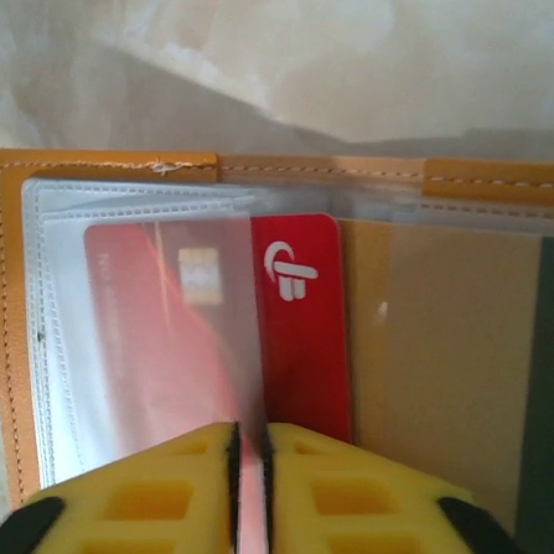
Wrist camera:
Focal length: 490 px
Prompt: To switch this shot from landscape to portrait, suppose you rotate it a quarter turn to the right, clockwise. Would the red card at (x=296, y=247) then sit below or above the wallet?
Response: above

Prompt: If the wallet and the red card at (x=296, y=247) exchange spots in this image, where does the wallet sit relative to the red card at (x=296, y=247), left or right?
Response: left

